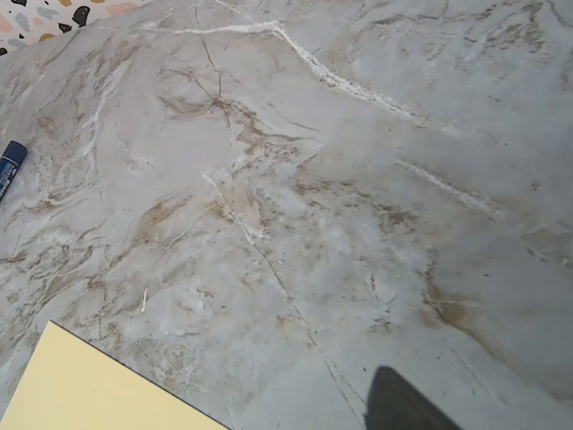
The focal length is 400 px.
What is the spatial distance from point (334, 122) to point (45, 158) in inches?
14.24

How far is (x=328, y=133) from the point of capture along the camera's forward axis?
340 mm

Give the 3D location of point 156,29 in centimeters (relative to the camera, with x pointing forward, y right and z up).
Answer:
(48.7, -17.0, 23.1)

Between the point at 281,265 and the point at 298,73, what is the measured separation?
0.172 metres

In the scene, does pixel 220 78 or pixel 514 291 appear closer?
pixel 514 291

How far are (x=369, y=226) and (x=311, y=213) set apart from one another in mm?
40

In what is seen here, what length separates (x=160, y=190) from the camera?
1.216ft

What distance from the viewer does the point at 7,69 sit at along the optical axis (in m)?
0.603

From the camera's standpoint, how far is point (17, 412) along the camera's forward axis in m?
0.318

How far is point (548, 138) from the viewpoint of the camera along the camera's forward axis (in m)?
0.292

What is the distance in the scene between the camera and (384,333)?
27.3cm

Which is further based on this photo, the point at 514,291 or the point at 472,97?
the point at 472,97

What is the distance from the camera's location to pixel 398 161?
31.3cm

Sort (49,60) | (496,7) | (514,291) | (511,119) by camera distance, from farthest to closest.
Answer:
1. (49,60)
2. (496,7)
3. (511,119)
4. (514,291)

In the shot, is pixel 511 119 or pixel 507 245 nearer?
pixel 507 245

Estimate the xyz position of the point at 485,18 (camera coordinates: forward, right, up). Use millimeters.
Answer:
(340, 144, 142)

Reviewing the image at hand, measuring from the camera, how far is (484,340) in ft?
0.851

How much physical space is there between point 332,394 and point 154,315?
14.3cm

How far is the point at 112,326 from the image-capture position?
0.327 metres

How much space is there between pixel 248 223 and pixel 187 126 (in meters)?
0.131

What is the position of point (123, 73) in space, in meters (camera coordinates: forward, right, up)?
(0.473, -0.211, 0.173)

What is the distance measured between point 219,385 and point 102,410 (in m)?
0.100

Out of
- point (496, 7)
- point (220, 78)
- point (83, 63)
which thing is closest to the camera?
point (496, 7)
